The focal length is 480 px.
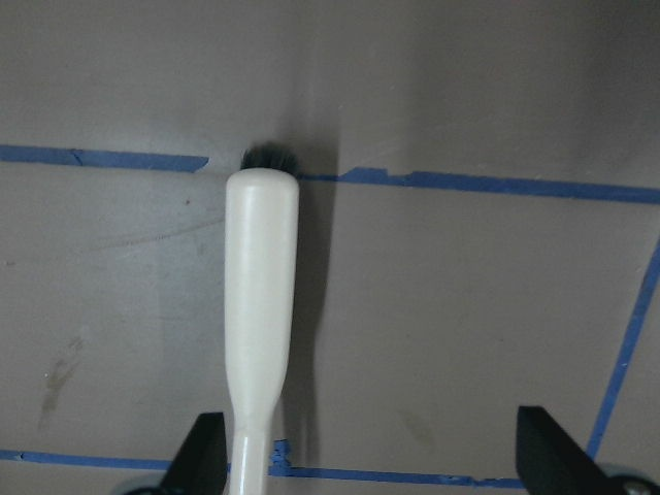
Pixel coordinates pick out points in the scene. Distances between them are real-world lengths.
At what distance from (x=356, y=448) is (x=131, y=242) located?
0.841 feet

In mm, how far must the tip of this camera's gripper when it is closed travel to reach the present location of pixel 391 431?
278

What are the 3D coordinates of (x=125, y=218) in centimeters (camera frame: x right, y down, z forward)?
(-15.1, -2.1, 35.0)

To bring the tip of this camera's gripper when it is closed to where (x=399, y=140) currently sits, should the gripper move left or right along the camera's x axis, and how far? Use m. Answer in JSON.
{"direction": "right", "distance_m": 0.035}

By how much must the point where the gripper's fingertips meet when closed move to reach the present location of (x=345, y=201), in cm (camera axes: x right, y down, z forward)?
(-0.2, -9.1, 18.5)

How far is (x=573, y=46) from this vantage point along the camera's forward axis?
30.8 centimetres

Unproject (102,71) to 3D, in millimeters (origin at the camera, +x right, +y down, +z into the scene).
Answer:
(-152, -116, 316)

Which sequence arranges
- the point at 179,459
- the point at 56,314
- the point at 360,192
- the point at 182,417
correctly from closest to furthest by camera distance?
the point at 179,459
the point at 360,192
the point at 56,314
the point at 182,417

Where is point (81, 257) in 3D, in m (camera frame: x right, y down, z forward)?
(-0.189, 0.007, 0.361)

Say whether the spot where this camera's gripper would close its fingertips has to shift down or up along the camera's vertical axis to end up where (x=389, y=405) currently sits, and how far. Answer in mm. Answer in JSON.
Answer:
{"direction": "down", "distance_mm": 77}

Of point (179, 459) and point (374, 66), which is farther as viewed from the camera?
point (374, 66)

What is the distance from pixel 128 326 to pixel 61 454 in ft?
0.497

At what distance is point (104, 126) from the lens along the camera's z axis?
1.075 ft

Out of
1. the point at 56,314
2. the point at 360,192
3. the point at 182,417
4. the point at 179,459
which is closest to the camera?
the point at 179,459

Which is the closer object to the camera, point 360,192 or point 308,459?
point 360,192

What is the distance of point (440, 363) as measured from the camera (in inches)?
15.42

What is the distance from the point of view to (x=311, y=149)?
13.10 inches

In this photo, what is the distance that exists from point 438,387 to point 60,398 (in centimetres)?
32.0

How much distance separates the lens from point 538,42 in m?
0.308

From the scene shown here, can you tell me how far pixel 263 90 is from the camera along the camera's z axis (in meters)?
0.320

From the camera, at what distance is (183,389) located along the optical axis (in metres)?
0.402

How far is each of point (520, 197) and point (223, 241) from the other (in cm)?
21.8

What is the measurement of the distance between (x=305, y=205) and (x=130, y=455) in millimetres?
280

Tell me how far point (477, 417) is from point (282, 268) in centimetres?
23.1

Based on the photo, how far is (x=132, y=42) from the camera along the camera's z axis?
1.017 feet

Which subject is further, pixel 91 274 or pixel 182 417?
pixel 182 417

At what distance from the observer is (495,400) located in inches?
15.90
